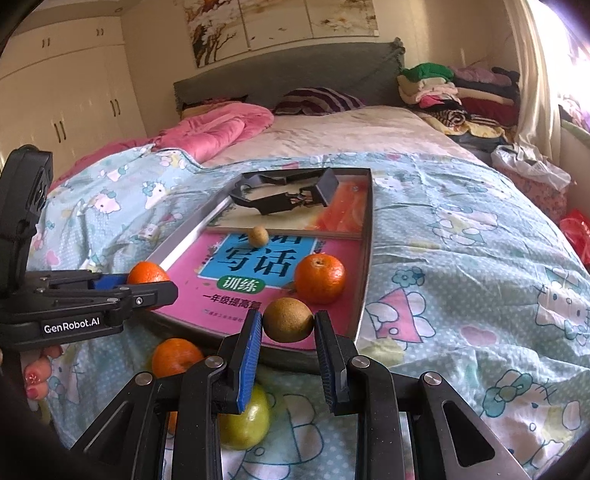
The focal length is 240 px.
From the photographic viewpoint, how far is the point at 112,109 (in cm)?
178.5

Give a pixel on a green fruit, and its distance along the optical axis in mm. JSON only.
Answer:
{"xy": [244, 419], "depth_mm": 107}

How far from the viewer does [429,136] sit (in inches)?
25.84

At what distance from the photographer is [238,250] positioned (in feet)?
0.871

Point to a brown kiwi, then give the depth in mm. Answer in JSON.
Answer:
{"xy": [288, 319], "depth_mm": 114}

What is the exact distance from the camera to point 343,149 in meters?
0.583

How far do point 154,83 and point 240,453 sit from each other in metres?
3.150

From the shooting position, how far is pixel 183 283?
0.768 ft

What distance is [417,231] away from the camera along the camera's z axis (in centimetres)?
24.2

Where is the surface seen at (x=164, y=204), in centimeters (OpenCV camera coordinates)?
(-27.9, -8.0, 45.4)

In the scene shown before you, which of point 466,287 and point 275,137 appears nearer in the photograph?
point 466,287

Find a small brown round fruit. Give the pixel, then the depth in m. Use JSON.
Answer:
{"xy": [258, 235], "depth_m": 0.252}

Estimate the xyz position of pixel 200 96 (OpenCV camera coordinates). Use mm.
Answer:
(-913, -1430, 1892)

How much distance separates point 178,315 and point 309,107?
5.000ft

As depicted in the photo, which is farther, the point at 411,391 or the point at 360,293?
the point at 360,293

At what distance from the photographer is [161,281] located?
165 mm

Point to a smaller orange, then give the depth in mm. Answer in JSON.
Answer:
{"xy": [320, 279], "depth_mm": 172}

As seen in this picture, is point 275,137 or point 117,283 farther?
point 275,137

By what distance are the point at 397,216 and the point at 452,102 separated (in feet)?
4.891

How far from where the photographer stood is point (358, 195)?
315 mm

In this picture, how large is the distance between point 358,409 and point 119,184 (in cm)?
60.9
